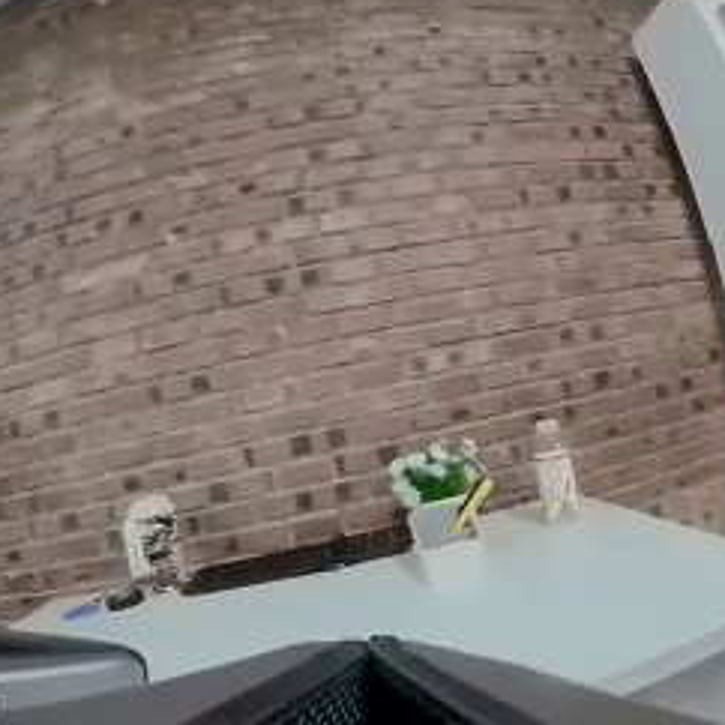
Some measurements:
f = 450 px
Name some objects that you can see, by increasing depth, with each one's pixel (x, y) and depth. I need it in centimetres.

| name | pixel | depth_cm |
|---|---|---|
| white bottle | [552, 465] | 74.1 |
| white bottle | [151, 531] | 78.1 |
| potted green plant | [432, 486] | 82.2 |

